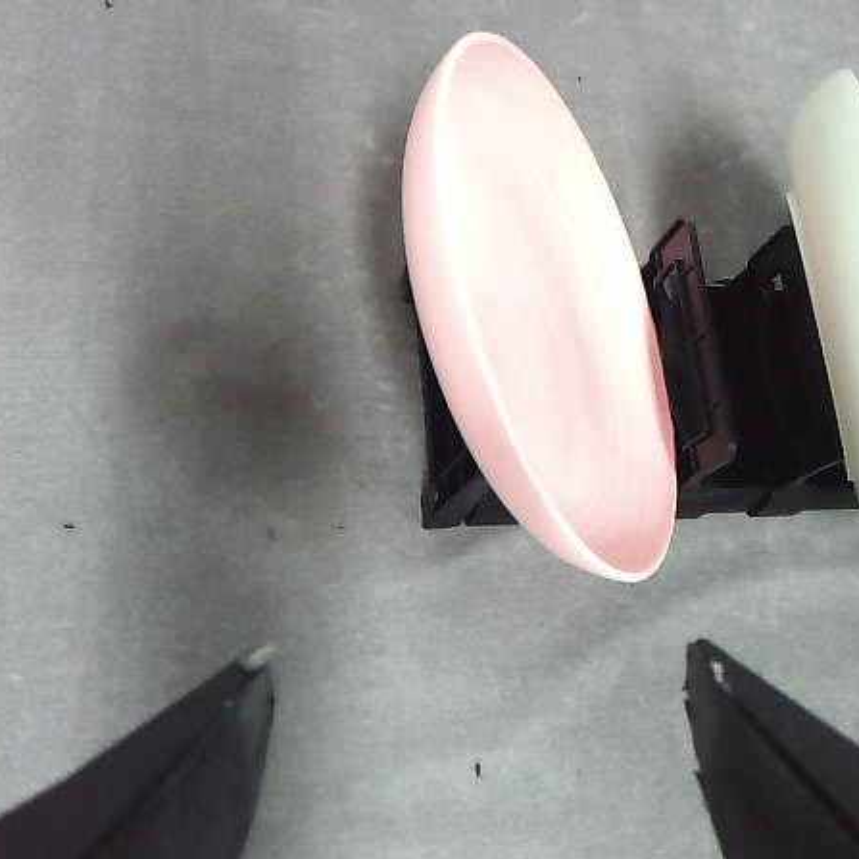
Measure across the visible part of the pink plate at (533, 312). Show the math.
Physical span ≈ 17.6 cm
Edge pixels: (463, 38), (600, 572)
Span in the image = sqrt((600 - 463)^2 + (572 - 38)^2) = 551 px
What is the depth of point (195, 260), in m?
0.381
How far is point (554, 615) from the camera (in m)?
0.377
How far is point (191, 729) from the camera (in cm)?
9.7
